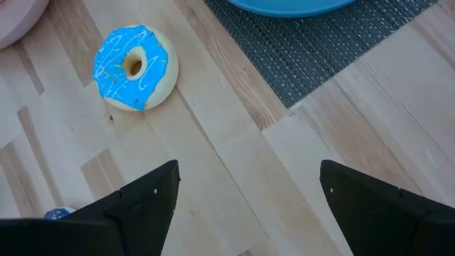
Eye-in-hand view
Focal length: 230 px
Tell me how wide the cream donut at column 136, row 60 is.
The width of the cream donut at column 136, row 60 is 3.1 inches.

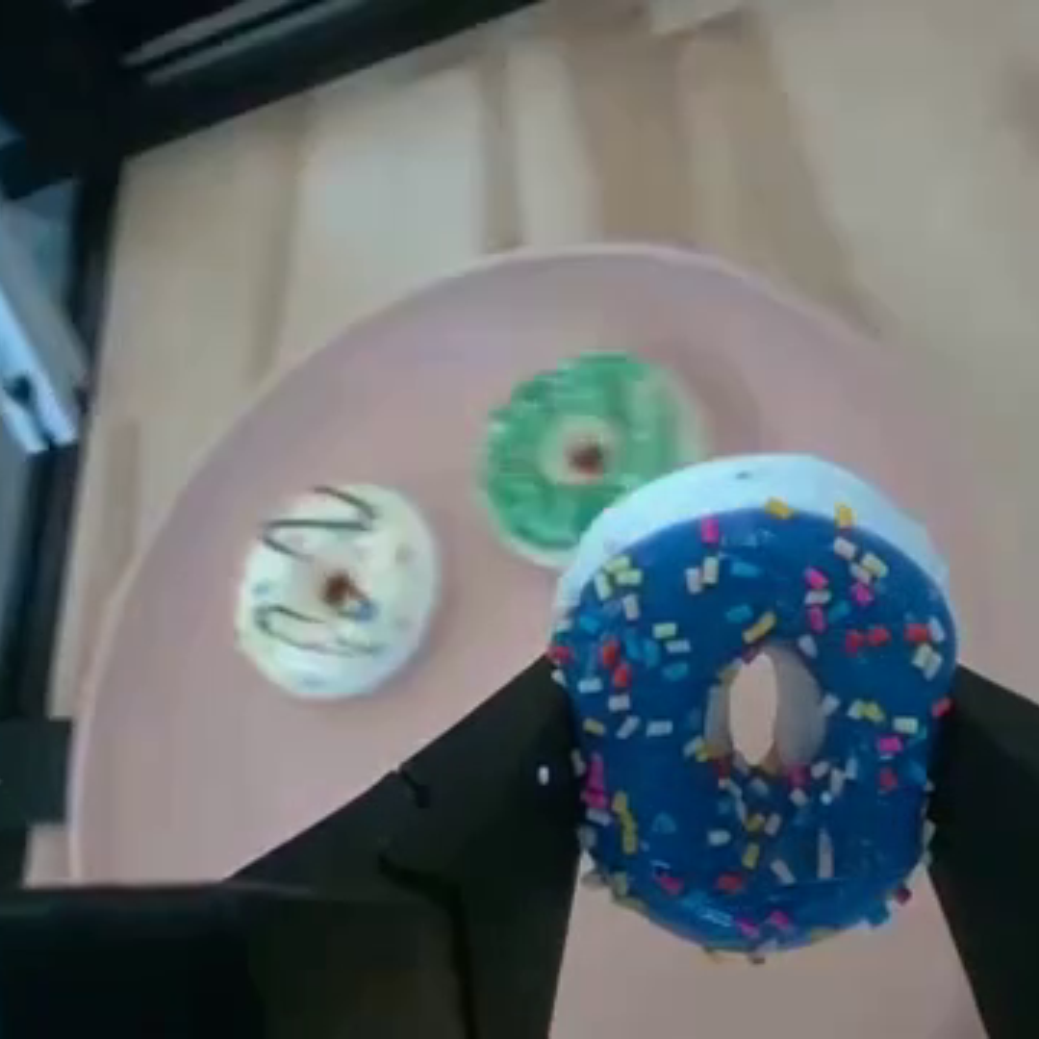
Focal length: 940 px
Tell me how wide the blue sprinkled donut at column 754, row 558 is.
The width of the blue sprinkled donut at column 754, row 558 is 1.4 inches.

